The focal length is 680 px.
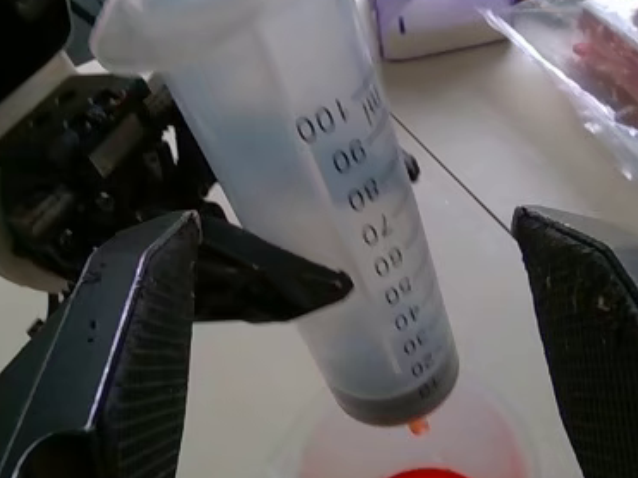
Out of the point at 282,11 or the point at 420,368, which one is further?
the point at 420,368

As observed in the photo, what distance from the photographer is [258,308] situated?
14.5cm

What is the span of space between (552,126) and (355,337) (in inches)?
11.84

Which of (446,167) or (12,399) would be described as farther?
(446,167)

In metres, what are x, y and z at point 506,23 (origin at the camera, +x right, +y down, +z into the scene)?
(0.123, -0.142, 0.443)

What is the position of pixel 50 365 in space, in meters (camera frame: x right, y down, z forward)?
(-0.026, 0.012, 0.065)

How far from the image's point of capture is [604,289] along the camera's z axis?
0.249 feet

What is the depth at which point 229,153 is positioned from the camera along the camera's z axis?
0.435 feet

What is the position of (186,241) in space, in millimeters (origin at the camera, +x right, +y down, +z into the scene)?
(-21, 0, 106)

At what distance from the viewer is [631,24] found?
1.284ft

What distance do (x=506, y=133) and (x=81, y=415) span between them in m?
0.389

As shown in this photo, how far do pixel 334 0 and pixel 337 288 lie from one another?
56mm

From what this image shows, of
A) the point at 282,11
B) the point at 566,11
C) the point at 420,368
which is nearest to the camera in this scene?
the point at 282,11

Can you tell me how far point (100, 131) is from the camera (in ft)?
0.551

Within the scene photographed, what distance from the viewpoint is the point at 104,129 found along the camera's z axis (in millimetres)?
168

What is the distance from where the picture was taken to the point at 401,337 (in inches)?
6.33

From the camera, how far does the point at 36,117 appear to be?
0.172m

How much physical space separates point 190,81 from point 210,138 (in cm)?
1.3

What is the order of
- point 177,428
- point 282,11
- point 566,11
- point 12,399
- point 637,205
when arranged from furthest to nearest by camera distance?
point 566,11
point 637,205
point 282,11
point 177,428
point 12,399

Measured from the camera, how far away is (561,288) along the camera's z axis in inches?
3.51

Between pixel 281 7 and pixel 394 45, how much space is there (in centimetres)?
38.0

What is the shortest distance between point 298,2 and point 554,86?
362 millimetres

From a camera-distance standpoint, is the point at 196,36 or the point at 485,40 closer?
the point at 196,36
